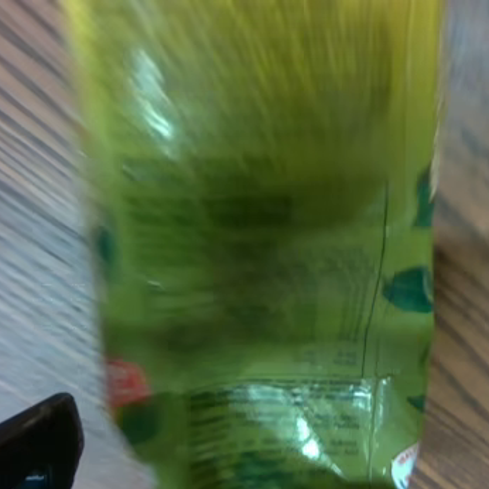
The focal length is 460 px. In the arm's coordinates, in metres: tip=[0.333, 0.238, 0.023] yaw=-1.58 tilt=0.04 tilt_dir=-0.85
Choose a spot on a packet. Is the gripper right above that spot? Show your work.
Packet: at (257, 99)
Going straight down, the gripper lands at: (297, 348)
Gap right in the image ~ -0.008 m
Gap up in the image ~ 0.061 m
Image right, in the arm's axes = (cos(yaw), sin(yaw)) = (cos(-1.58), sin(-1.58)) = (-0.009, -1.000)
Image up, in the arm's axes = (-sin(yaw), cos(yaw)) = (1.000, -0.009)
Move = gap right * image right + gap up * image up = -0.008 * (-0.009, -1.000) + 0.061 * (1.000, -0.009) = (0.061, 0.007) m
Target = tip + move = (0.333, 0.238) + (0.061, 0.007) = (0.394, 0.245) m
Length of the move = sqrt(0.061**2 + 0.007**2) = 0.061 m
Lined up (within 0.02 m)? 0.061 >= 0.02, so no
